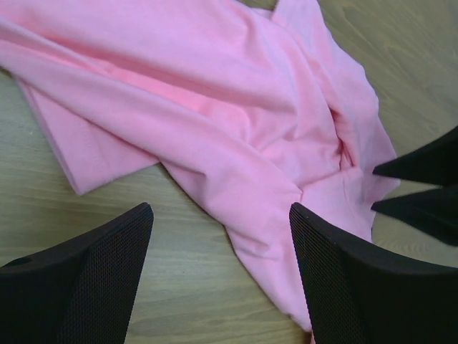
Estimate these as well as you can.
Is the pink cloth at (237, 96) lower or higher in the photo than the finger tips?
Higher.

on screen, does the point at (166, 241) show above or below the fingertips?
Below.

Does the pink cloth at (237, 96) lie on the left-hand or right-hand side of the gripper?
Right.

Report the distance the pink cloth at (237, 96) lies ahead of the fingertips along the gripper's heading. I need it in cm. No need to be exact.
11 centimetres.

